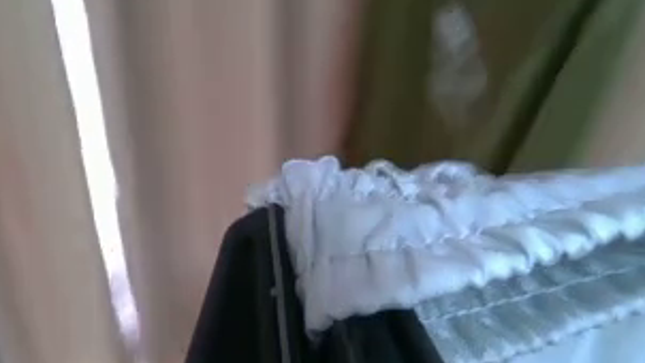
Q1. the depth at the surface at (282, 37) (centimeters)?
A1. I'd estimate 76.7 centimeters.

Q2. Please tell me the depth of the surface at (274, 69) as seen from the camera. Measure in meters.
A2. It's roughly 0.787 meters from the lens.

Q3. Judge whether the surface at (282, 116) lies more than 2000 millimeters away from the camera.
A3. No.

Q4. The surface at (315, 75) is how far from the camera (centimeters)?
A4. 82.2 centimeters from the camera.

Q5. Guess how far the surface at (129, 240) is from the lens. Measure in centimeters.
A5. Estimated at 84.2 centimeters.

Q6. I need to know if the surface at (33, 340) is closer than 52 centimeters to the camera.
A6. No.

